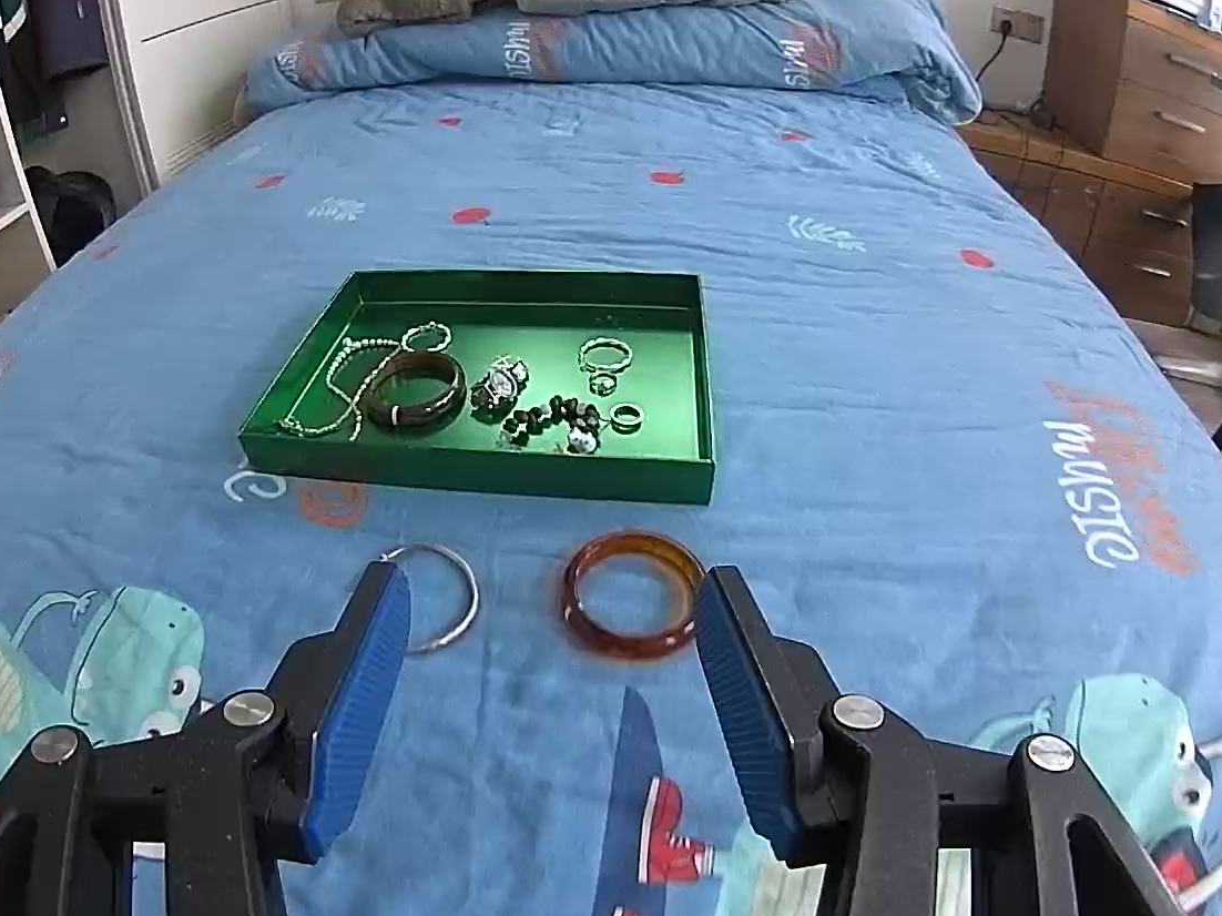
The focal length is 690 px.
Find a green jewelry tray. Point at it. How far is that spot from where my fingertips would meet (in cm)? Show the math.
Where the fingertips would meet: at (558, 589), depth: about 12.9 cm
Green jewelry tray: at (477, 471), depth: about 39.5 cm
Ahead = object depth - fingertip depth = 39.5 - 12.9 = 26.6 cm
Right of the fingertips: about -4.5 cm
Down from the fingertips: about 0.5 cm
Distance = sqrt(ahead^2 + right^2 + down^2) = sqrt(26.6^2 + (-4.5)^2 + 0.5^2) = 27.0 cm
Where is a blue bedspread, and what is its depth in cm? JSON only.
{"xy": [871, 355], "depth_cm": 49.9}
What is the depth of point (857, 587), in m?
0.334
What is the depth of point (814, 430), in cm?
43.5
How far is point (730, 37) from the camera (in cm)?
115.3
